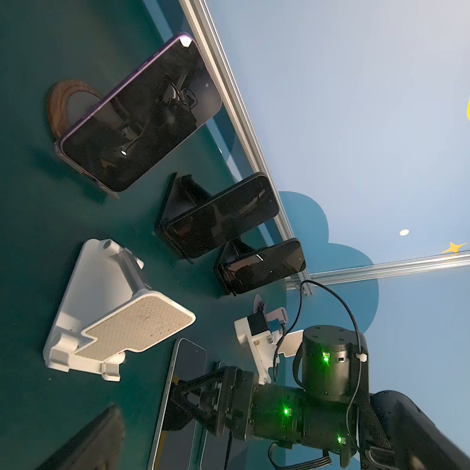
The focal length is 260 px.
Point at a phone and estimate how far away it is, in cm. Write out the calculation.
Position in the image: (164, 102)
Endpoints: (82, 173), (205, 65)
Apparent size = sqrt((205 - 82)**2 + (173 - 65)**2) = 164 px
Physical size ~ 14.2 cm
Depth = focal length * physical size / apparent size = 260 * 14.2 / 164 = 22.5 cm
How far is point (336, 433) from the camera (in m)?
0.249
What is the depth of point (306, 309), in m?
0.919
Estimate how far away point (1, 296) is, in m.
0.184
